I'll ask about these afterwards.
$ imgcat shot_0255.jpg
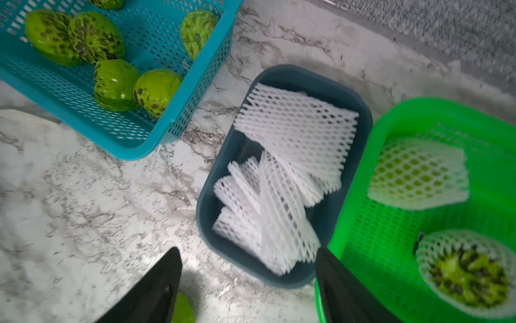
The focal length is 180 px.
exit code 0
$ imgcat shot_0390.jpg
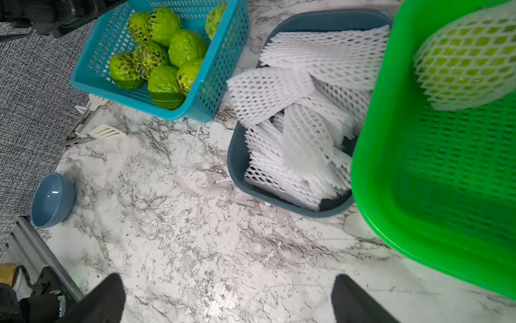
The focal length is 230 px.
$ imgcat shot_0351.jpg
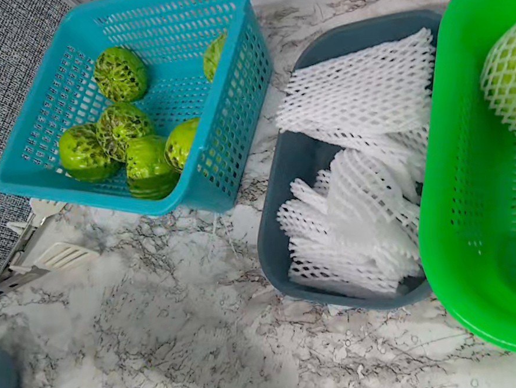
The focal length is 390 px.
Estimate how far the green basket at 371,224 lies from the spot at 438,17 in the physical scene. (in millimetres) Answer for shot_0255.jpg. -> 296
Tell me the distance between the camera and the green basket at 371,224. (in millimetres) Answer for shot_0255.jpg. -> 265
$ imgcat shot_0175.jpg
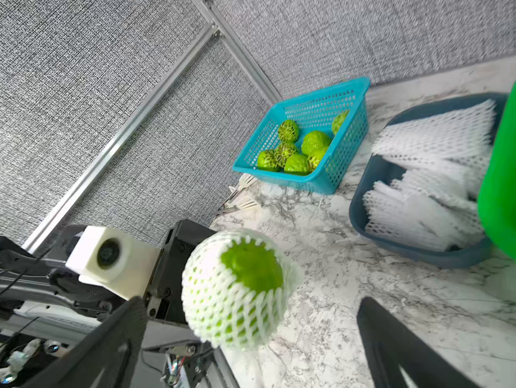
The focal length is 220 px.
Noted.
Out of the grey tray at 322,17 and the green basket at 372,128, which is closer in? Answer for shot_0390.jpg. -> green basket
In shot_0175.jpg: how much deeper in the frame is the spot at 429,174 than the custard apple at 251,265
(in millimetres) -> 167
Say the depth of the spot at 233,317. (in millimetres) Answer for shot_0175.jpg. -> 126
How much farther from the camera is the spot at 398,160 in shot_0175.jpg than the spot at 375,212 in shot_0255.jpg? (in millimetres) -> 96
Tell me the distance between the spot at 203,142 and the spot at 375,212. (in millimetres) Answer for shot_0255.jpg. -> 286
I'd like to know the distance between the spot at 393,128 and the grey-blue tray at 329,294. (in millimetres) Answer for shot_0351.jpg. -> 137
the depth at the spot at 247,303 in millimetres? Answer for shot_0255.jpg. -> 267
